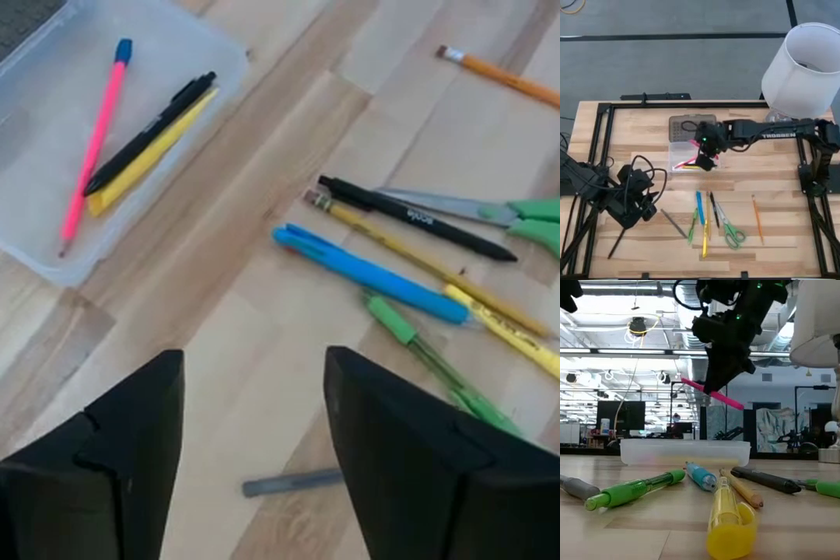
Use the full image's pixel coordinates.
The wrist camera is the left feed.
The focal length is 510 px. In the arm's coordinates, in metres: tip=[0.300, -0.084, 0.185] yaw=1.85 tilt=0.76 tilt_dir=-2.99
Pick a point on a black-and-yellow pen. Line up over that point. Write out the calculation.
Black-and-yellow pen: at (151, 133)
Spot straight below the gripper: (191, 452)
Error right in the image ≈ -0.032 m
Error up in the image ≈ 0.210 m
Image right, in the arm's axes = (cos(yaw), sin(yaw)) = (cos(1.85), sin(1.85)) = (-0.276, 0.961)
Image up, in the arm's axes = (-sin(yaw), cos(yaw)) = (-0.961, -0.276)
Move = error right × image right + error up × image up = -0.032 × (-0.276, 0.961) + 0.210 × (-0.961, -0.276) = (-0.193, -0.089) m
Target = tip + move = (0.300, -0.084) + (-0.193, -0.089) = (0.107, -0.173) m
Length of the move = √((-0.193)² + (-0.089)²) = 0.213 m
Lined up already (within 0.02 m)? 0.213 ≥ 0.02, so no
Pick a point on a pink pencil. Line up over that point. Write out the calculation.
Pink pencil: at (95, 137)
Spot straight below the gripper: (191, 452)
Error right in the image ≈ -0.071 m
Error up in the image ≈ 0.206 m
Image right, in the arm's axes = (cos(yaw), sin(yaw)) = (cos(1.85), sin(1.85)) = (-0.276, 0.961)
Image up, in the arm's axes = (-sin(yaw), cos(yaw)) = (-0.961, -0.276)
Move = error right × image right + error up × image up = -0.071 × (-0.276, 0.961) + 0.206 × (-0.961, -0.276) = (-0.178, -0.125) m
Target = tip + move = (0.300, -0.084) + (-0.178, -0.125) = (0.122, -0.209) m
Length of the move = √((-0.178)² + (-0.125)²) = 0.218 m
Lined up already (within 0.02 m)? 0.218 ≥ 0.02, so no
